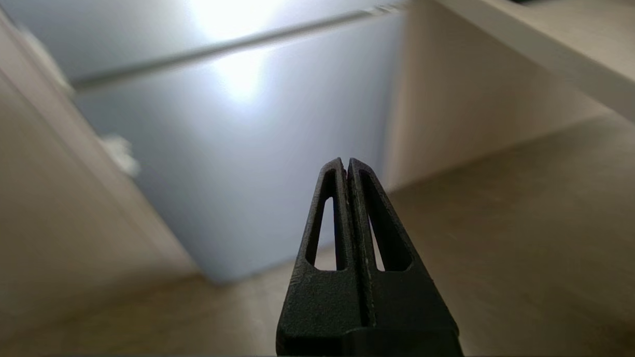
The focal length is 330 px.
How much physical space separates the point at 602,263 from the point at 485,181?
447 millimetres

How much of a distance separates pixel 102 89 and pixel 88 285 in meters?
0.734

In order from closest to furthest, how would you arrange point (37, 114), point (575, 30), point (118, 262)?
point (575, 30)
point (37, 114)
point (118, 262)

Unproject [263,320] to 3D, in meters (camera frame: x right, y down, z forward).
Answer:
(-0.170, 0.440, 1.052)

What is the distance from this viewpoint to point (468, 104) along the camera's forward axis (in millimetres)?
1065

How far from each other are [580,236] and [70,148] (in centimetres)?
150.8

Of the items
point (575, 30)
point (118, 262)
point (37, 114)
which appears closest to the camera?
point (575, 30)

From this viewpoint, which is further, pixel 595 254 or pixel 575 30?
pixel 595 254

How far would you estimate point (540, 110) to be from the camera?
123.1cm

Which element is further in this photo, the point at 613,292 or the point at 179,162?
the point at 613,292

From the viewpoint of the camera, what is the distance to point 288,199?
36.58 inches

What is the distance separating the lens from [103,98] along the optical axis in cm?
57.0

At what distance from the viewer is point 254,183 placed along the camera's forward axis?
836 millimetres

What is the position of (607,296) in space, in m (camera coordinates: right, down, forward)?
(0.880, 0.358, 1.027)

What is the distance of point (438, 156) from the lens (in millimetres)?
1206

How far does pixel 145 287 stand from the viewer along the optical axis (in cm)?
112.2

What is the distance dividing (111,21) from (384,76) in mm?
521

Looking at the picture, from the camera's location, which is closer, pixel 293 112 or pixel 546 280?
pixel 293 112

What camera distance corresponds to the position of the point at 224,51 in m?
0.594

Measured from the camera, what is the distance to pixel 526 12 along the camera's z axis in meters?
0.492

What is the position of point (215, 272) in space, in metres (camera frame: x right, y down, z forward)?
(-0.315, 0.288, 1.049)

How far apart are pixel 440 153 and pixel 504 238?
365 mm

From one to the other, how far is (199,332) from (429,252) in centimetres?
78.8
